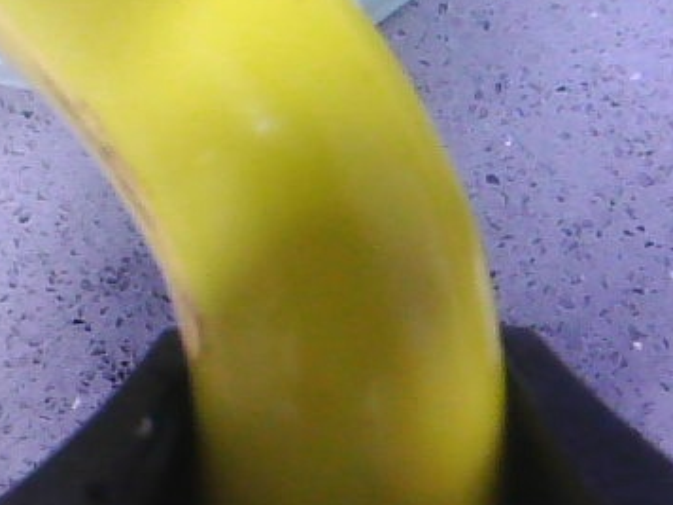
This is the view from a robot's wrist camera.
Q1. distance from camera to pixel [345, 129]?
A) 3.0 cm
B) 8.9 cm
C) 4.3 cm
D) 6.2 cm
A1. B

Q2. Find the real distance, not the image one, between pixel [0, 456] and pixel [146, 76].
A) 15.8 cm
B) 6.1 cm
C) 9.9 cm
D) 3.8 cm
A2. A

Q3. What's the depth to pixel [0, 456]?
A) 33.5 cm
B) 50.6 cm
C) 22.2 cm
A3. C

